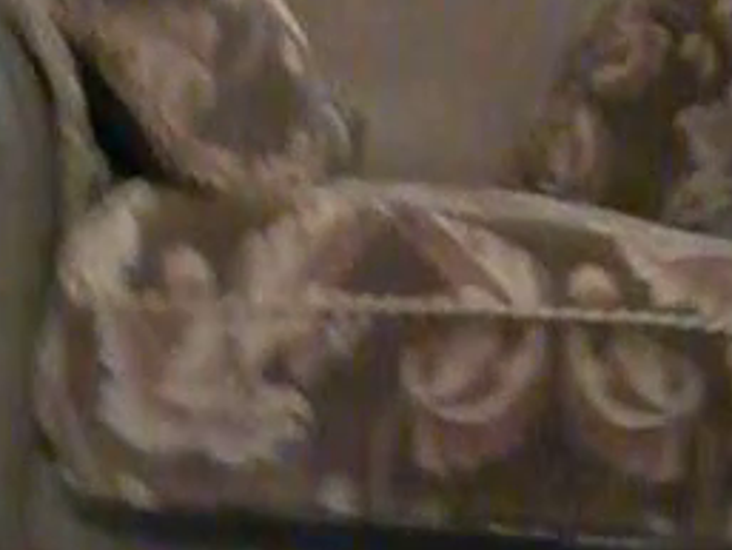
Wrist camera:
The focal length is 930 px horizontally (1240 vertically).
Between the surface at [630, 21] and the surface at [183, 200], the one lying at greater depth is the surface at [630, 21].
In camera coordinates, the surface at [497, 58] has a depth of 6 feet.
The surface at [397, 89] is at a depth of 6 feet.
Measured from the camera, the surface at [414, 92] is 6 feet away.
Along the camera's viewing axis, the surface at [391, 525] is 3 feet out.
The 3D distance between the surface at [183, 200] and the surface at [391, 525] comes to 1 foot.
Seen from the camera, the surface at [234, 186] lies at a depth of 3 feet.
